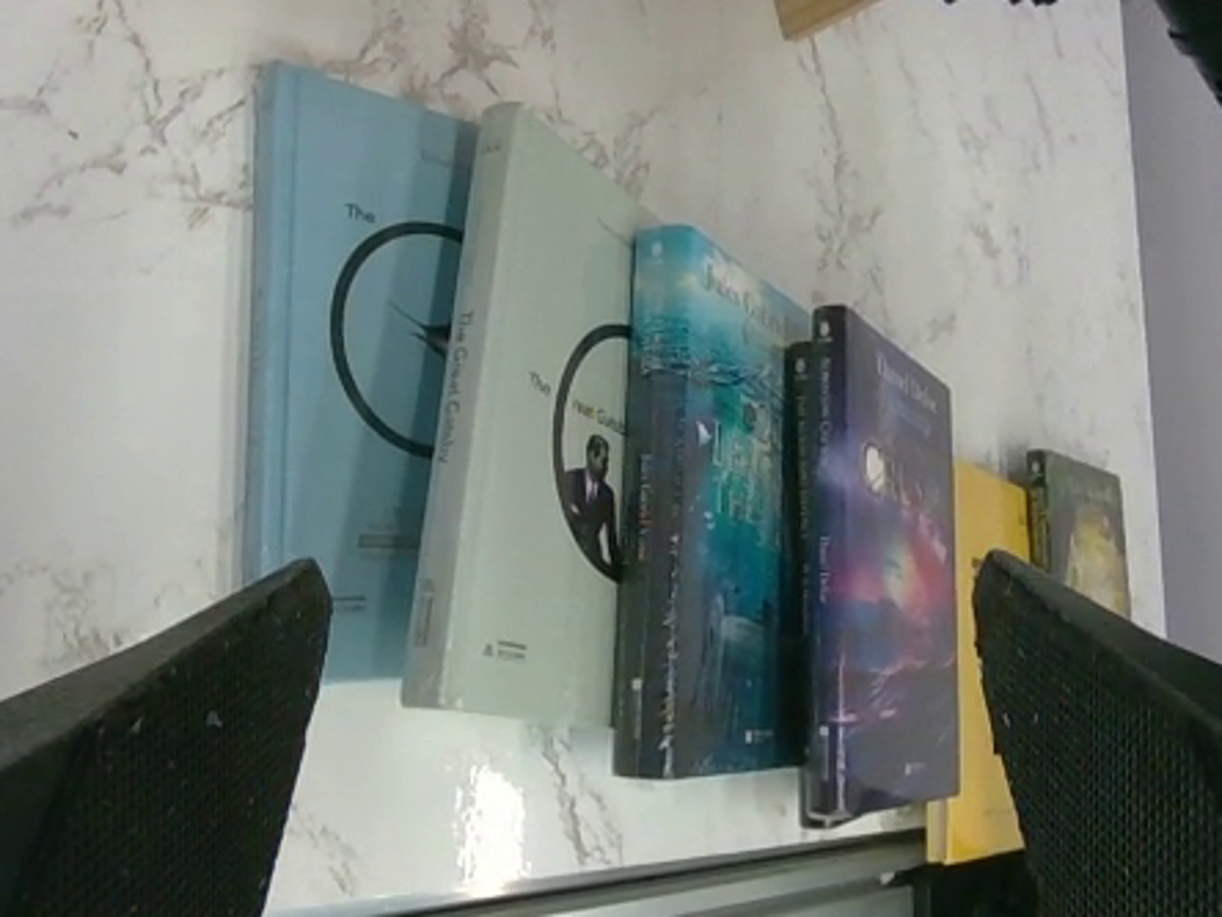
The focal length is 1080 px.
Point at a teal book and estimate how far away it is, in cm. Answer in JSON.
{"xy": [705, 601], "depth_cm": 42.2}
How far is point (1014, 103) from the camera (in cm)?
79.3
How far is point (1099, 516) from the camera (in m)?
0.741
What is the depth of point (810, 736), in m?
0.444
